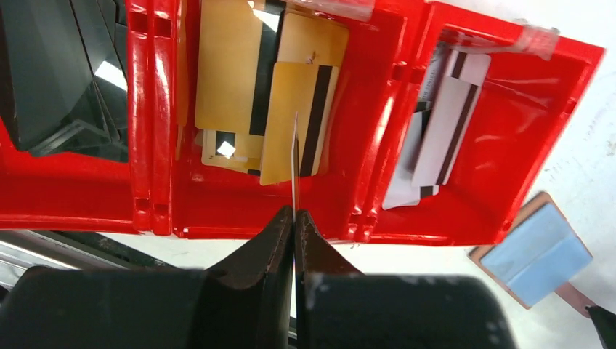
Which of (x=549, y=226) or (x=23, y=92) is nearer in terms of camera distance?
(x=23, y=92)

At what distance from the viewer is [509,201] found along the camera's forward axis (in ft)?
0.730

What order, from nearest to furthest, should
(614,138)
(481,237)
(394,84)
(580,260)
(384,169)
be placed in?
1. (394,84)
2. (384,169)
3. (481,237)
4. (614,138)
5. (580,260)

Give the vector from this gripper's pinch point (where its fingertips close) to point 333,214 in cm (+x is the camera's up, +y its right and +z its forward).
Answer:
(-0.8, 2.4, 6.6)

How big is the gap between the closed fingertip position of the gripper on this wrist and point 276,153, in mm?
83

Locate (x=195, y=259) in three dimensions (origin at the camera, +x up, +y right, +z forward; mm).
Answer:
(-74, -101, 286)

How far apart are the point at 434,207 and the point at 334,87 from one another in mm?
142

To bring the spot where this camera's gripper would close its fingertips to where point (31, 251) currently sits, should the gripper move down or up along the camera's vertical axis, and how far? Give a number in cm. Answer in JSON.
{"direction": "down", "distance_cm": 4.2}

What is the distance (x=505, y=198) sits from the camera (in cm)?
22.6

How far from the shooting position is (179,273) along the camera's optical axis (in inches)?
1.28

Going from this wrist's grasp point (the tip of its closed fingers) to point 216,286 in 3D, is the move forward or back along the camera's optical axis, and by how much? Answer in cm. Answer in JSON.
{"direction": "back", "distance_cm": 11.0}

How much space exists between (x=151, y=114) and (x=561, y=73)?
23.7 centimetres

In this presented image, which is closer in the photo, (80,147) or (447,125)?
(80,147)

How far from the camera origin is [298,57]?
0.653ft

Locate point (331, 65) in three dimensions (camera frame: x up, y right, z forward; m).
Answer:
(0.078, 0.017, 0.216)

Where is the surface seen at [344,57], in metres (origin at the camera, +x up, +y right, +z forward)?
(0.084, 0.027, 0.217)

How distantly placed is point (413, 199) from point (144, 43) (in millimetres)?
230

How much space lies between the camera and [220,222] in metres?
0.222

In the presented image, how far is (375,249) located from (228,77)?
0.724ft

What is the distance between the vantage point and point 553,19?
9.72 inches

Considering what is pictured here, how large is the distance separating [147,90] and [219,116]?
0.066 metres

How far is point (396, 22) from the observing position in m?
0.151

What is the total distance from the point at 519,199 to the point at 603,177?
211mm

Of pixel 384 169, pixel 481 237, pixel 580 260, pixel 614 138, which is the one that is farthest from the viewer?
pixel 580 260

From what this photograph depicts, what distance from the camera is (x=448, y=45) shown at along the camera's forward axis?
21.1 cm

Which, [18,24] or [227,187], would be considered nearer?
[18,24]

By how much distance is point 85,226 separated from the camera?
0.200m
